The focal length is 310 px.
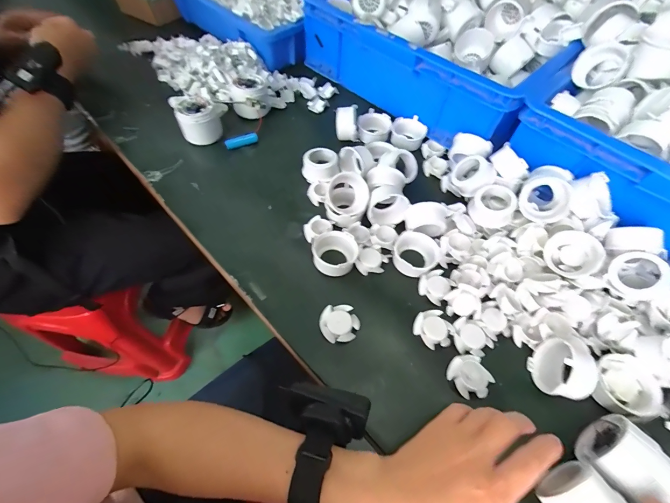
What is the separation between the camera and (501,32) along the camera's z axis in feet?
1.820

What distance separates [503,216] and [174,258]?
1.895 feet

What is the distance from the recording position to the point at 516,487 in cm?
21.7

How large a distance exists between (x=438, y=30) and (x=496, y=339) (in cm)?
53.1

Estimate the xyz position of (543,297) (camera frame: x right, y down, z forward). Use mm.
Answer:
(231, 50, 341)

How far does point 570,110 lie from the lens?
0.378 m

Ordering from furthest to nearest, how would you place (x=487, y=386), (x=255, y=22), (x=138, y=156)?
1. (x=255, y=22)
2. (x=138, y=156)
3. (x=487, y=386)

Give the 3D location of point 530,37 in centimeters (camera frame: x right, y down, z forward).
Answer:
(31.7, -34.7, 50.0)

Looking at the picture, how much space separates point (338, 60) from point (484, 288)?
1.617ft

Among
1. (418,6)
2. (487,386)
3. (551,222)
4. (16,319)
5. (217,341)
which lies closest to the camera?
(487,386)

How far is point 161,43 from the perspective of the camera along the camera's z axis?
0.597m

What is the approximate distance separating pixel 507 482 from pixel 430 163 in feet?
1.304

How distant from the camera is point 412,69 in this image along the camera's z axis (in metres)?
0.455

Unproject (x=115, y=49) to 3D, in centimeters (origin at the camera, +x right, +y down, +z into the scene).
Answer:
(-40.1, -36.9, 56.3)

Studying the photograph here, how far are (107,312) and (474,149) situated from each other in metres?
0.777

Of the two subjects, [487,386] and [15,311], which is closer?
[487,386]

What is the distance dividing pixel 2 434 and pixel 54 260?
1.498 feet

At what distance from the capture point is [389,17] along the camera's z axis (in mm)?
551

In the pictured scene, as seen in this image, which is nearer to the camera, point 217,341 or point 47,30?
point 47,30

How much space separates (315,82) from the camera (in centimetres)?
57.6

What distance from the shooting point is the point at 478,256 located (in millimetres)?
373

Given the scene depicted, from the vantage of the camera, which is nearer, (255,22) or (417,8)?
(417,8)

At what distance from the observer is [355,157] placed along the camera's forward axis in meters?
0.448
